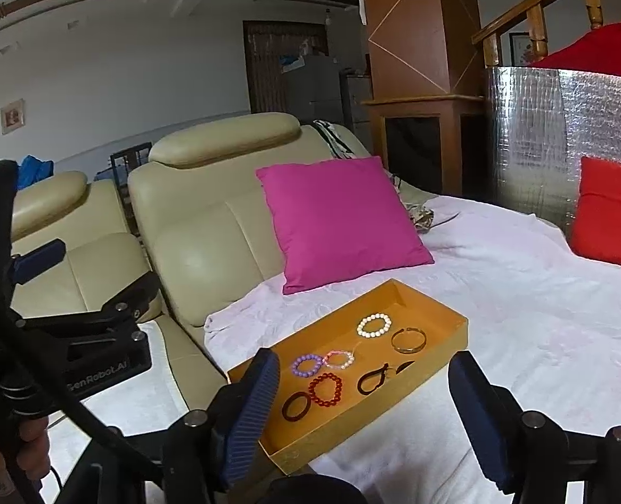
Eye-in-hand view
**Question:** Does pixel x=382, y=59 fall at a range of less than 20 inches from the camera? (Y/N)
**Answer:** N.

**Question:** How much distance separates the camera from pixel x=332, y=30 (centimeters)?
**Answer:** 474.6 centimeters.

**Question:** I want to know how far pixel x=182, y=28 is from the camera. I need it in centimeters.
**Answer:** 344.4 centimeters.

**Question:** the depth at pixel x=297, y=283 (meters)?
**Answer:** 0.794 meters.

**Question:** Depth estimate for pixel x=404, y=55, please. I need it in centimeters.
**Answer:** 108.9 centimeters.

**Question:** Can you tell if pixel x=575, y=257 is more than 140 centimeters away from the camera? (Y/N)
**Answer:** N.

